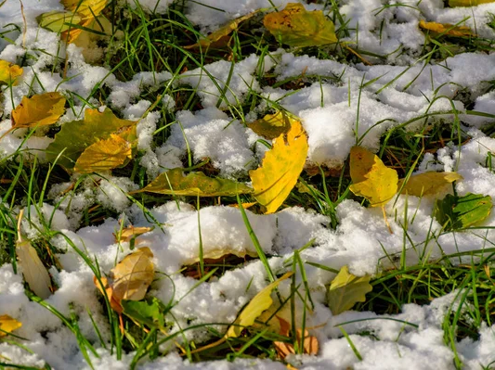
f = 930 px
### Does the surface at (228, 229) fall at a range of less than 30 centimetres from the camera?
[A] Yes
[B] No
B

### Depth to the fallen leaf near (193, 185), please.
[A] 59.2 centimetres
[B] 19.7 centimetres
[C] 102.9 centimetres
[D] 34.1 centimetres
A

### Can you tell how far the surface at (187, 112) is from the camera?
[A] 10.6 centimetres
[B] 35.7 centimetres
[C] 19.5 centimetres
[D] 65.4 centimetres
D

